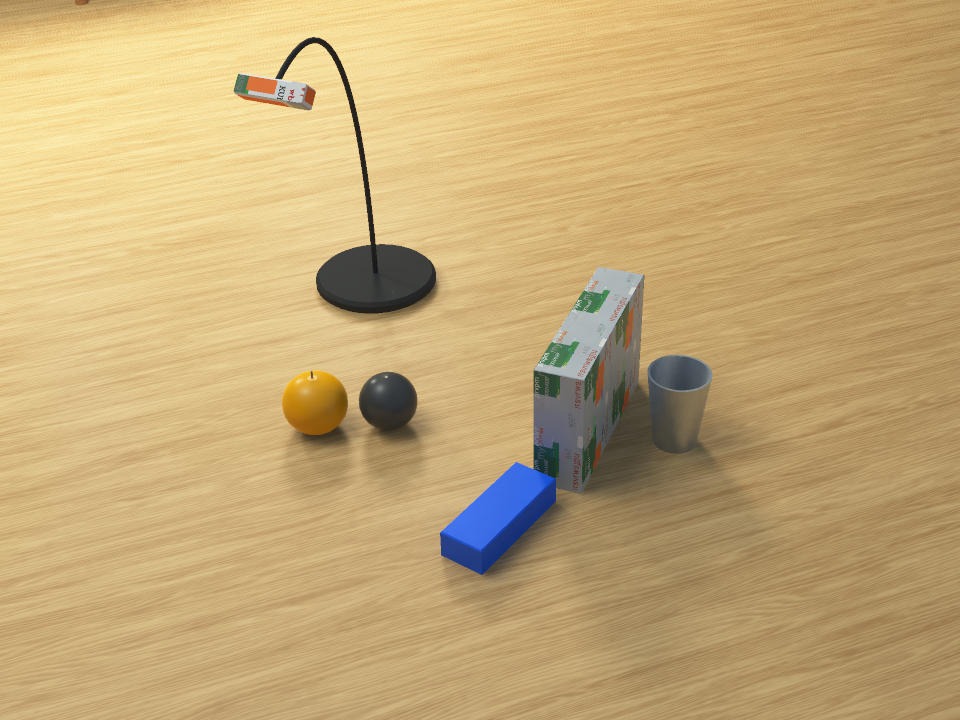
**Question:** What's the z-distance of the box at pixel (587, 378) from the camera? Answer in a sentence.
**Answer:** From the viewpoint of this photo, the box at pixel (587, 378) is 1.39 m away.

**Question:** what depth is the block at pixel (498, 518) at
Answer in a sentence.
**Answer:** The distance between the lens and the block at pixel (498, 518) is 1.39 m.

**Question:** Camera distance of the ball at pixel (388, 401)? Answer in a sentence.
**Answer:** The distance between the camera and the ball at pixel (388, 401) comes out to 1.53 m.

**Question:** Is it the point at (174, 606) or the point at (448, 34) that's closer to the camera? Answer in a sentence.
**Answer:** In the depth comparison of the point at (174, 606) and the point at (448, 34), the closer one is the point at (174, 606).

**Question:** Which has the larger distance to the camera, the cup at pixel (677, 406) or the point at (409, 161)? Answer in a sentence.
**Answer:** Comparing how far the cup at pixel (677, 406) and the point at (409, 161) are from the camera, the farther is the point at (409, 161).

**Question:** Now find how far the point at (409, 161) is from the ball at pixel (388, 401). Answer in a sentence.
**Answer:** The 3D distance between the ball at pixel (388, 401) and the point at (409, 161) comes to 0.74 m.

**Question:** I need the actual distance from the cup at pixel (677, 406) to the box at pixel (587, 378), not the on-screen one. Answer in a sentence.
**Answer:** Taking depth into account, the cup at pixel (677, 406) and the box at pixel (587, 378) are 0.14 m apart.

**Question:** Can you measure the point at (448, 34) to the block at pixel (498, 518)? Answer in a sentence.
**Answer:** distance from the point at (448, 34) to the block at pixel (498, 518) is roughly 1.49 m

